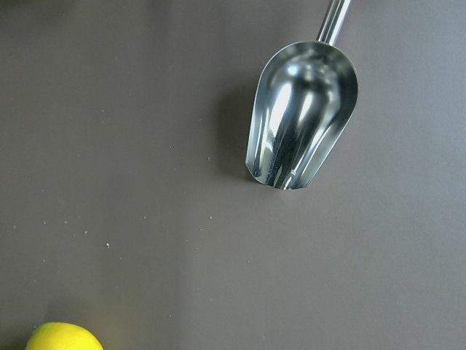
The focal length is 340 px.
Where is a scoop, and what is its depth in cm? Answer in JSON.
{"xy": [306, 94], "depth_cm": 35.3}
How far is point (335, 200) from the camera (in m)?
0.367
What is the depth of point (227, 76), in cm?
36.9
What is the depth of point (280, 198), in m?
0.366
